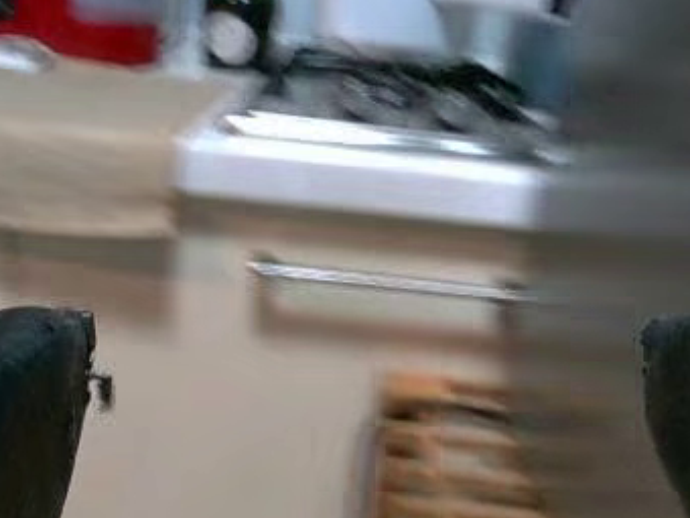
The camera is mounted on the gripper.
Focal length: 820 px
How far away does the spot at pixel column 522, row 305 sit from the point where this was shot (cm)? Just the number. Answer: 60.3
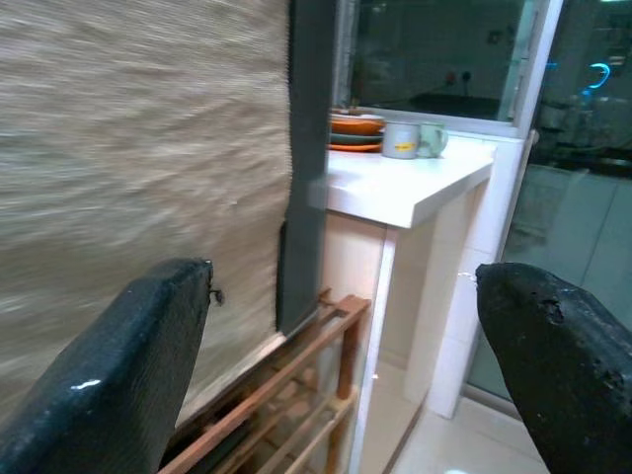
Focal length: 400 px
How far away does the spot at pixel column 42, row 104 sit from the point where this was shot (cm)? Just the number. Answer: 19.9
